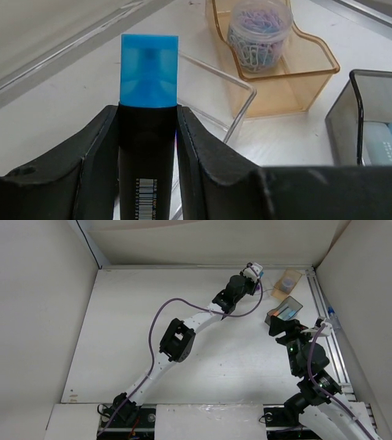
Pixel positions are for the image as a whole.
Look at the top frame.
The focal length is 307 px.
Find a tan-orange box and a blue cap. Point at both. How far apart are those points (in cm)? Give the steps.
Tan-orange box: at (275, 96), depth ≈ 26.0 cm
Blue cap: at (149, 74), depth ≈ 13.5 cm
Gap across the image ≈ 10.5 cm
Depth gap = 26.0 − 13.5 = 12.5 cm
Total distance = √(gap across the image² + depth gap²) = √(10.5² + 12.5²) = 16.3 cm
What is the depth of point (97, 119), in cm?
12.1
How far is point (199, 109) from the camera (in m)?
0.30
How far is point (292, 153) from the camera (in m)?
0.27
